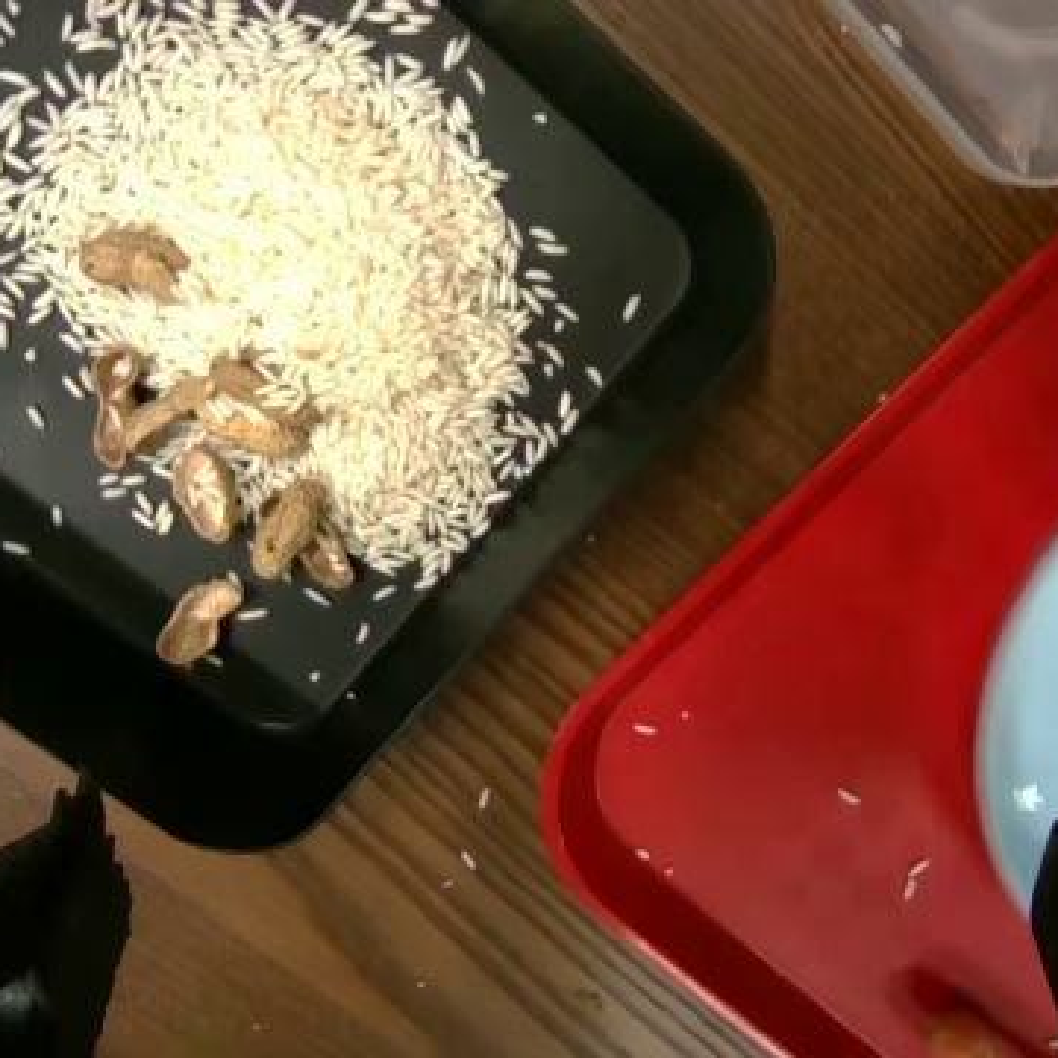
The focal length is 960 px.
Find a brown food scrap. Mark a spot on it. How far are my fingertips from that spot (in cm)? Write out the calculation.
Where the fingertips would meet: at (570, 869), depth ≈ 9.5 cm
Brown food scrap: at (189, 636), depth ≈ 23.8 cm
Ahead = object depth - fingertip depth = 23.8 - 9.5 = 14.3 cm
Right of the fingertips ≈ -9.7 cm
Down from the fingertips ≈ -0.8 cm
Total distance = √(ahead² + right² + down²) = √(14.3² + (-9.7)² + (-0.8)²) = 17.3 cm
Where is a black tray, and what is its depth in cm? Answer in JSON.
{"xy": [230, 750], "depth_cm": 24.2}
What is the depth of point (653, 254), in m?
0.218
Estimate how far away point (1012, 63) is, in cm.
20.2
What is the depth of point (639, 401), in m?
0.223
